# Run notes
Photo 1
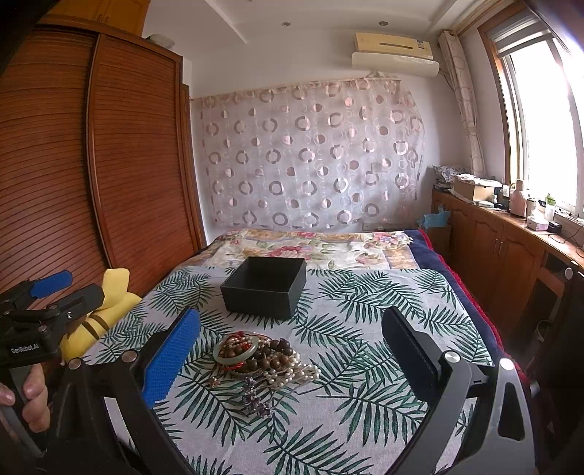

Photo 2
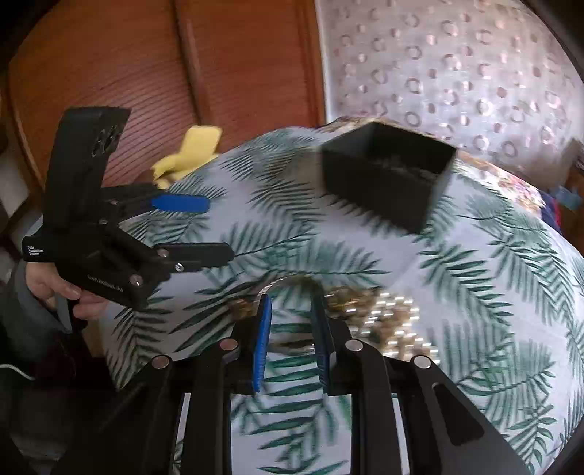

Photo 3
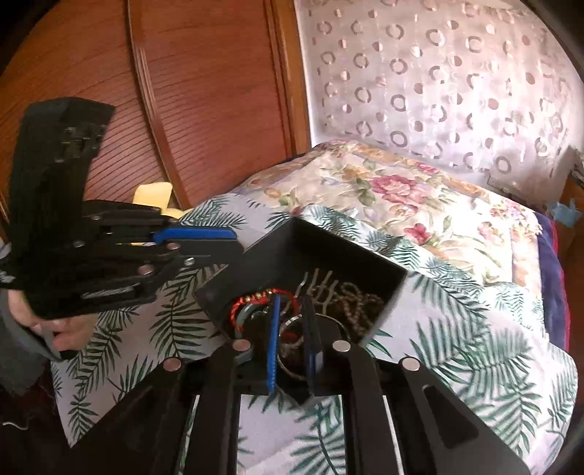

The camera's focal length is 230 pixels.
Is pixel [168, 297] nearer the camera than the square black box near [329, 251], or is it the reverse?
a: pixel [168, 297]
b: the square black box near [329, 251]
b
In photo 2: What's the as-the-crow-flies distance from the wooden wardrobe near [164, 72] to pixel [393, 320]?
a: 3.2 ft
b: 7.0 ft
a
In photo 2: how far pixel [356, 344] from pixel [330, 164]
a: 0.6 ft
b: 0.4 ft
a
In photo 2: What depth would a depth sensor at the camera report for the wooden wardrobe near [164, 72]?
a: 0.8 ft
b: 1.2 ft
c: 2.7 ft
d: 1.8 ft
d
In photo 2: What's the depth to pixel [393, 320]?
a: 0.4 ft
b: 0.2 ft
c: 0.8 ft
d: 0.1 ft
a
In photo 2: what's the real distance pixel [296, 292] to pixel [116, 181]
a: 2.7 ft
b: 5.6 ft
a
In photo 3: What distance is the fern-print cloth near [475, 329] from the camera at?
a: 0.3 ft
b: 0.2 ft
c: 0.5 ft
c
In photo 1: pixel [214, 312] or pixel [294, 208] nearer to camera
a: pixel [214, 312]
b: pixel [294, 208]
a
